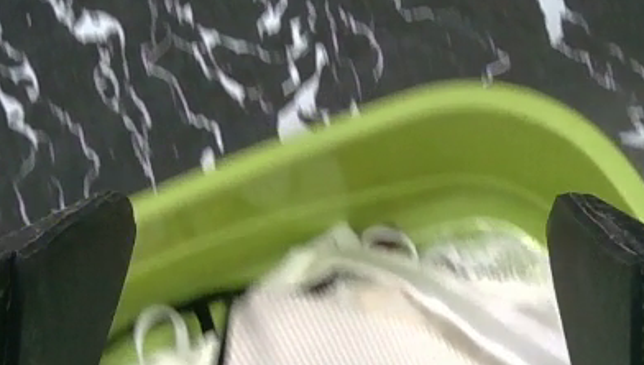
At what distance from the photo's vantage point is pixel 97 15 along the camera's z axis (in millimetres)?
388

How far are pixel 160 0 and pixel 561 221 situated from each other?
0.964 feet

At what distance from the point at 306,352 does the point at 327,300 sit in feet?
0.078

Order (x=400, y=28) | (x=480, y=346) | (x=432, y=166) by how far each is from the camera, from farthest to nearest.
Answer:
1. (x=400, y=28)
2. (x=432, y=166)
3. (x=480, y=346)

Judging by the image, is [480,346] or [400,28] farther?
[400,28]

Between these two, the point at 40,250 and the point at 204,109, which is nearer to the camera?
the point at 40,250

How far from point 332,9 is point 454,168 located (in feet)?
0.382

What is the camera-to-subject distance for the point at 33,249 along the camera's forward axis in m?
0.110

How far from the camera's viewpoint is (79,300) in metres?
0.126

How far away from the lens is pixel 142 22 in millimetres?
378

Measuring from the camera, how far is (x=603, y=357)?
115 mm

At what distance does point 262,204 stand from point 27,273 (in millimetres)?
167

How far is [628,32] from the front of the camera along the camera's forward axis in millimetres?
299

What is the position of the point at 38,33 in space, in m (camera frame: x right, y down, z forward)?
(-0.155, -0.082, 0.398)

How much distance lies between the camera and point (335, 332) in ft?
0.715

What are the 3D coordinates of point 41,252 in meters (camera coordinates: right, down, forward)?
(-0.042, 0.010, 0.112)

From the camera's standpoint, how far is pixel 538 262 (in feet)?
0.735

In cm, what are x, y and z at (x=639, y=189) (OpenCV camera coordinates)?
(9.7, 0.2, 21.1)

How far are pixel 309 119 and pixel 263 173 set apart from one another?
8.7cm

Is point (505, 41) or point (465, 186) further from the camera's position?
point (505, 41)

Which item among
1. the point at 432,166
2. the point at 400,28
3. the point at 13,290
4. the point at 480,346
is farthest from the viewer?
the point at 400,28

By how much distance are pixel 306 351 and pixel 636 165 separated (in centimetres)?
16.4

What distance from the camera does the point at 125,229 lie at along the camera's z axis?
149 millimetres
